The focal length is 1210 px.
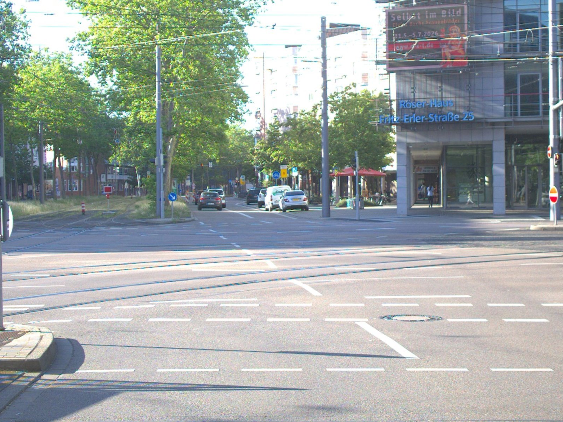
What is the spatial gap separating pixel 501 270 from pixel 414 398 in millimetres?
13649

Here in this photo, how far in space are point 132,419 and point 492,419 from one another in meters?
2.44

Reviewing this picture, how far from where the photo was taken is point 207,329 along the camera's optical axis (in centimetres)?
1343

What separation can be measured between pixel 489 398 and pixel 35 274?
49.4 ft

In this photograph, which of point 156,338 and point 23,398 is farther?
point 156,338

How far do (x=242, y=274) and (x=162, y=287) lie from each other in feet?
10.4

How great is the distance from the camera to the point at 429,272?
2196cm

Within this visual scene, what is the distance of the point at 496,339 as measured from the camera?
12542mm

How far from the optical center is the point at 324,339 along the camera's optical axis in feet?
41.1

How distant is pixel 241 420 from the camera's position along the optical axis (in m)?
8.16

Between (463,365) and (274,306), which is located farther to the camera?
(274,306)

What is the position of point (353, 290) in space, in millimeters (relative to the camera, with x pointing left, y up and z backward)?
(-1098, -1200, -18336)

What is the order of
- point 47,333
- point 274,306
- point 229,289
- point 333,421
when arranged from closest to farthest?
point 333,421
point 47,333
point 274,306
point 229,289

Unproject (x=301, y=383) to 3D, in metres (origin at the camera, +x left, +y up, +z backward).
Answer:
(-0.15, -1.35, -9.50)

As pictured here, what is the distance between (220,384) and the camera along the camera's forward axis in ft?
31.5

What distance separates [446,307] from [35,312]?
5392mm

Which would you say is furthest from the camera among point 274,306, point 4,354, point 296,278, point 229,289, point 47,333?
point 296,278

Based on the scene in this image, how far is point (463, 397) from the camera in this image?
9.01m

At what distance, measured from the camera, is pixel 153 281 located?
20803 millimetres

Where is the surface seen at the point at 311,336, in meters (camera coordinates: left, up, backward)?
(-0.31, -1.32, -12.76)

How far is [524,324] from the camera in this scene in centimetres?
1390

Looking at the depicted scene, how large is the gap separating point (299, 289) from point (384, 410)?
10.3 m

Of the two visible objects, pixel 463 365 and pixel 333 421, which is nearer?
pixel 333 421
